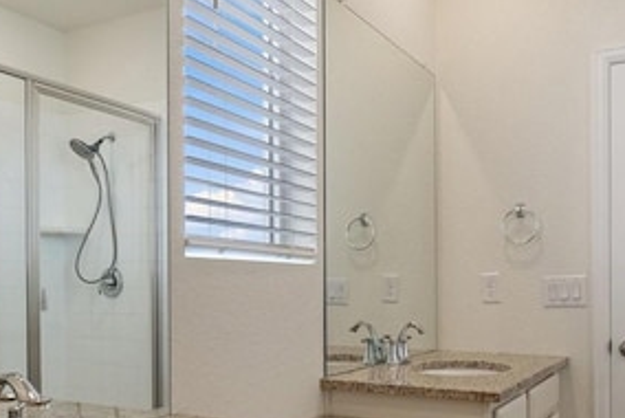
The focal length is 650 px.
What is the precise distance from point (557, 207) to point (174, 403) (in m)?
1.81

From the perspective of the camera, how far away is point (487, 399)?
170 cm

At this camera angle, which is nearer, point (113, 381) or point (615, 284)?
point (113, 381)

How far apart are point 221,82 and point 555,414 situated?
1.74 metres

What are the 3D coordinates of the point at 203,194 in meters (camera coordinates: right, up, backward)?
(-0.26, 0.03, -1.60)

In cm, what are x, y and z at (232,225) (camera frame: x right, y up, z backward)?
(-20, -5, -169)

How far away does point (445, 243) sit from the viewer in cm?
286

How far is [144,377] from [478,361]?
1.43m

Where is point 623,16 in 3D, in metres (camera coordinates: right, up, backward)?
(1.22, 0.74, -2.62)

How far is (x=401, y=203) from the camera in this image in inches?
102

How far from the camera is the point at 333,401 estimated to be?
6.52ft

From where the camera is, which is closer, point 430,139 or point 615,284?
point 615,284

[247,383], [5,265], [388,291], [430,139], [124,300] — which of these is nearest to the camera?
[5,265]

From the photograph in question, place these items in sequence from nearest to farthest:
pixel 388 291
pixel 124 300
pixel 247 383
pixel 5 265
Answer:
pixel 5 265 → pixel 124 300 → pixel 247 383 → pixel 388 291

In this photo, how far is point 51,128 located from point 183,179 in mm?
339

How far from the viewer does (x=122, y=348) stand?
1355 millimetres

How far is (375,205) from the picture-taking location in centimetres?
240

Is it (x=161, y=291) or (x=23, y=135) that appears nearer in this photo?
(x=23, y=135)

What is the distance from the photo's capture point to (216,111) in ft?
5.50

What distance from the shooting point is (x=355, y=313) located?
2.21m

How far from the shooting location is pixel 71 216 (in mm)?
1284

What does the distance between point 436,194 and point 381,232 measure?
0.58 meters

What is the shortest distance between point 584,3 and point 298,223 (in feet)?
5.24
